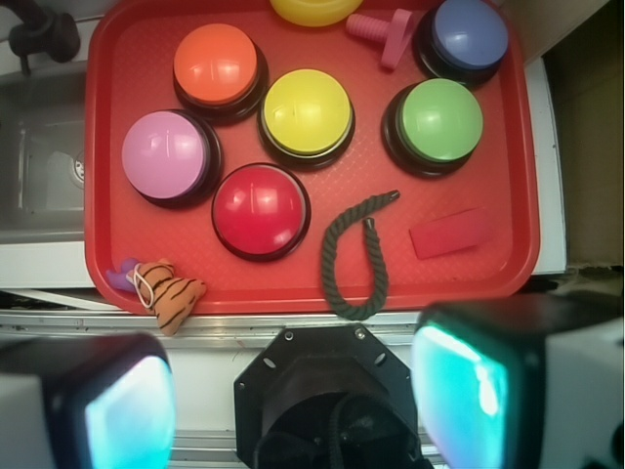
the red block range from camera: 285 millimetres
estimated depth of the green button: 262 millimetres
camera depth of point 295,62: 299 millimetres
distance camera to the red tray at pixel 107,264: 291 millimetres
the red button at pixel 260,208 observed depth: 262 millimetres
